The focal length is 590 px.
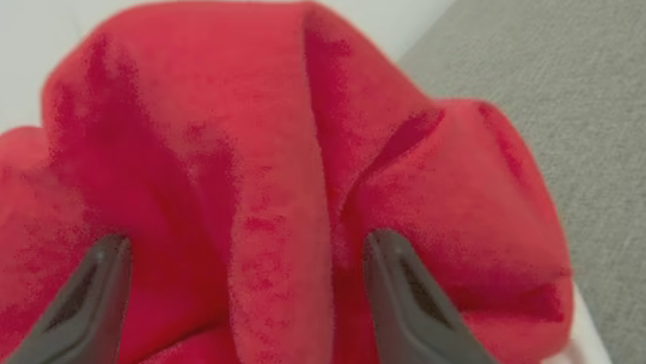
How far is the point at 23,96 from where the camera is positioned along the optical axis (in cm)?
27.4

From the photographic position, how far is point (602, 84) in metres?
0.271

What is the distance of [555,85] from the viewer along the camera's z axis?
0.940 feet

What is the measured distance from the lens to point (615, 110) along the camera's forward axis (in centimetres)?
25.5

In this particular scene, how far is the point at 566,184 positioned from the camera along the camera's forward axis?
237 millimetres

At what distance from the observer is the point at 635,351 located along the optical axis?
6.95 inches

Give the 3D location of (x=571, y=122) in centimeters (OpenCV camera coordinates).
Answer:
(9.9, -2.3, 26.2)

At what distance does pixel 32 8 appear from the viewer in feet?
0.885

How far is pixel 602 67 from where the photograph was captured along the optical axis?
0.279m

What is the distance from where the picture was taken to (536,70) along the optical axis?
303 mm
